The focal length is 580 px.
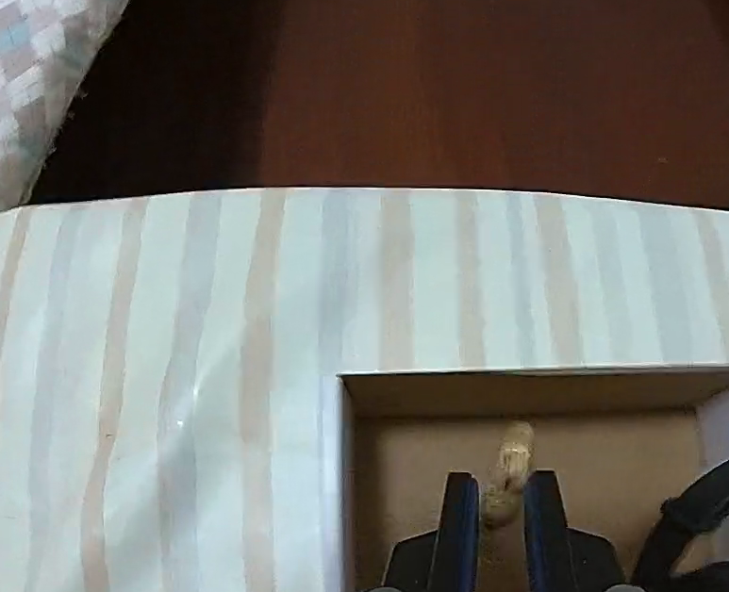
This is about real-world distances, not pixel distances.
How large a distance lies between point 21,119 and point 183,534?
12.44 inches

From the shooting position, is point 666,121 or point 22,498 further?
point 666,121

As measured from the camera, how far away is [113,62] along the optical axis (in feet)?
3.159

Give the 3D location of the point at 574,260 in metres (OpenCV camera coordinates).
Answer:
(0.109, -0.019, 0.288)

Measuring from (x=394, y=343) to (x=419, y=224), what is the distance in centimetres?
6.5

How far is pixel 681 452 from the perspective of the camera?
243 millimetres

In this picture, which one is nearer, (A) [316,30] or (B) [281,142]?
(B) [281,142]

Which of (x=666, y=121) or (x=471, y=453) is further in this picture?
(x=666, y=121)

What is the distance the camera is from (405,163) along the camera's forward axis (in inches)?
33.62

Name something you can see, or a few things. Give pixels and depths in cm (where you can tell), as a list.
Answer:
- striped cloth (114, 405): 26.5 cm
- open cardboard box (557, 370)
- tan bead bracelet (512, 462)

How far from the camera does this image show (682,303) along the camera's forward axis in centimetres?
27.7

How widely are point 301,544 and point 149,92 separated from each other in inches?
35.53

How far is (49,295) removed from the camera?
28.9 centimetres

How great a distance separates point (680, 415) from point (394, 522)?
0.150 metres

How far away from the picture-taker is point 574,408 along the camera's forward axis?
0.246 metres

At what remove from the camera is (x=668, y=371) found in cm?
19.9

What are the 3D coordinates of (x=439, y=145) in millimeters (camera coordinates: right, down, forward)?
(108, -232, 868)

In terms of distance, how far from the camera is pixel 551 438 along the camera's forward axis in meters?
0.252
